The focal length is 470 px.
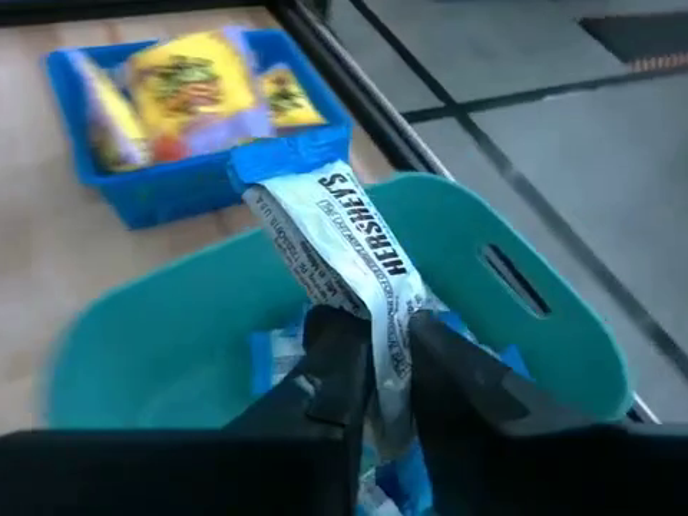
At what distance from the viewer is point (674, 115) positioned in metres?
2.224

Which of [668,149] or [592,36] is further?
[592,36]

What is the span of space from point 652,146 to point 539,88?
556 mm

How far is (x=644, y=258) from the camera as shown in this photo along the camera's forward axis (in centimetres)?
160.9

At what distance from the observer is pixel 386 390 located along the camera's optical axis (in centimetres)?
9.3

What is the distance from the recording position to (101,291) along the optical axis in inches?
10.07

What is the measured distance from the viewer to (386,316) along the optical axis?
0.096 m

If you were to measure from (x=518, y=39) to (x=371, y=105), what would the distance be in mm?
2313

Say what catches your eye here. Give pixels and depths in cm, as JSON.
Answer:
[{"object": "light blue-white candy packet", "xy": [330, 228], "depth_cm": 10.1}, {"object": "teal bin", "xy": [523, 330], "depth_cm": 23.8}]

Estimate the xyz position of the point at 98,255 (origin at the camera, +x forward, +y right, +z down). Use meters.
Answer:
(0.267, -0.140, -0.001)

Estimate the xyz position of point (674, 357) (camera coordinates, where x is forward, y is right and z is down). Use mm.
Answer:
(1387, 999, 301)

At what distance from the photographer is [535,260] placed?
0.223 metres

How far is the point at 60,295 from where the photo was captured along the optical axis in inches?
9.83

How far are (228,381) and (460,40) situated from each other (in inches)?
91.16

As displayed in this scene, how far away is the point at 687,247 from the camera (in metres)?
1.685

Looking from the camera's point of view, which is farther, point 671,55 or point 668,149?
point 671,55

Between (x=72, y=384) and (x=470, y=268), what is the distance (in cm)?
19.0
